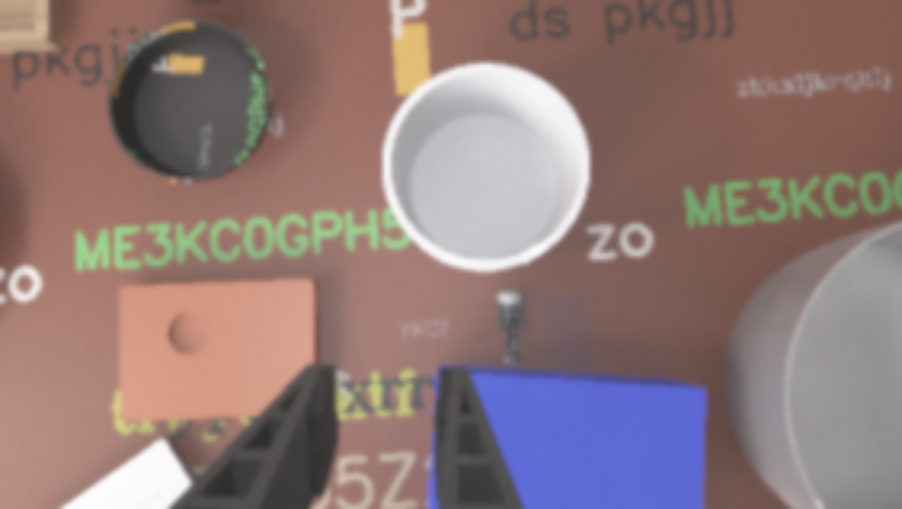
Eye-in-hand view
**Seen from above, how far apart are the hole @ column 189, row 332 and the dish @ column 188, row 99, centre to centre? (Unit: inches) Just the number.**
3.7

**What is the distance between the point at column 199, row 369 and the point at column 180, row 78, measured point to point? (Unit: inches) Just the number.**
4.9

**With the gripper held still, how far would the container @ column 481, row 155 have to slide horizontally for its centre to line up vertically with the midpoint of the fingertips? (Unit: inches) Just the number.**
3.0

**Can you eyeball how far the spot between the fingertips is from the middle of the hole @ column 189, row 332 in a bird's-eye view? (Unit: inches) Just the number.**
3.9

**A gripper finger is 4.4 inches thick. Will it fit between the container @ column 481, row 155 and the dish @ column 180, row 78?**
No

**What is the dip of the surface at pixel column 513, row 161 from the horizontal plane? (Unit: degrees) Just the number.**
0

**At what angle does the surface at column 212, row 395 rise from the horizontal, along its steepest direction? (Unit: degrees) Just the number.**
0

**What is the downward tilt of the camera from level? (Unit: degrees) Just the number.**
86

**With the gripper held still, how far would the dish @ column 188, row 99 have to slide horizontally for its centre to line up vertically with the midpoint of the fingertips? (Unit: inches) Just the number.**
5.7

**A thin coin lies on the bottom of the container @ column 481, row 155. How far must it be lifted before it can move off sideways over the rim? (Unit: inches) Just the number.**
2.2

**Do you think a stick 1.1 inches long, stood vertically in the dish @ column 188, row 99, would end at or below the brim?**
No

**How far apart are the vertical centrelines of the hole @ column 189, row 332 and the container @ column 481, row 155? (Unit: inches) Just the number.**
5.3

